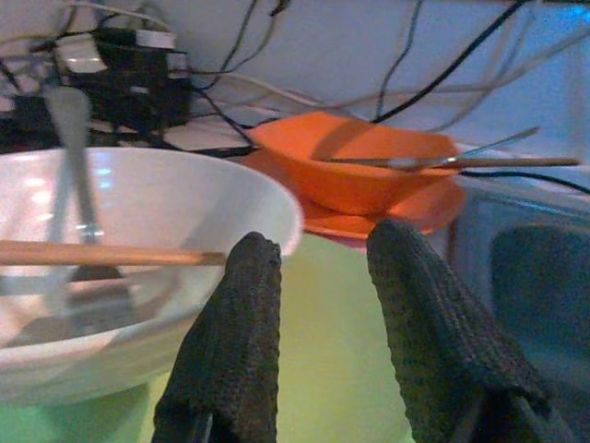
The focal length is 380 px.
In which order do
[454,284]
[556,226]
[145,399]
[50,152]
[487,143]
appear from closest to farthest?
1. [454,284]
2. [145,399]
3. [50,152]
4. [556,226]
5. [487,143]

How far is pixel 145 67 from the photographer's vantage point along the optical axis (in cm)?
50.1

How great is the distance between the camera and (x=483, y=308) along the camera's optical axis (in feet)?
0.218

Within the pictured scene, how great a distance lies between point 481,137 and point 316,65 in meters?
0.228

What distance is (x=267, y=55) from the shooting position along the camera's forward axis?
1.692 feet

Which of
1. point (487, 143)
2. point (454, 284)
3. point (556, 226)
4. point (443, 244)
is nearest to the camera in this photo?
point (454, 284)

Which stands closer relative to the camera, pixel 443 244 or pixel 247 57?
pixel 443 244

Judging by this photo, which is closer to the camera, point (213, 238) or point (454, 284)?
point (454, 284)

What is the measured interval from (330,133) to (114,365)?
0.344m

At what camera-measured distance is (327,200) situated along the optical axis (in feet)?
1.012

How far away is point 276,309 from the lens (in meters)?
0.076

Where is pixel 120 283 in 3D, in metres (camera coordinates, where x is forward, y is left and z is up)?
(0.177, 0.085, -0.030)

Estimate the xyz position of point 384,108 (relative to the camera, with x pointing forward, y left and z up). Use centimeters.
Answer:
(46.8, -11.0, 14.4)

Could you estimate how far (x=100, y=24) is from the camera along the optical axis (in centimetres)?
54.0

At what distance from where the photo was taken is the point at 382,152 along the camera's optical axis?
15.16 inches

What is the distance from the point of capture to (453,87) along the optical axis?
43.0 cm

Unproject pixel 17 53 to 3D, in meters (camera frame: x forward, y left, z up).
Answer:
(0.536, 0.407, 0.245)

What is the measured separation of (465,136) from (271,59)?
0.278 metres

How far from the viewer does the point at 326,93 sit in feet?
1.643

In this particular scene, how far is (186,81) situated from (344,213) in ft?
1.199

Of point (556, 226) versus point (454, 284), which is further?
point (556, 226)

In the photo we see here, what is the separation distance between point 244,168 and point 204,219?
3.5 centimetres

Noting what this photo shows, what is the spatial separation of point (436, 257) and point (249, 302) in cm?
4.0
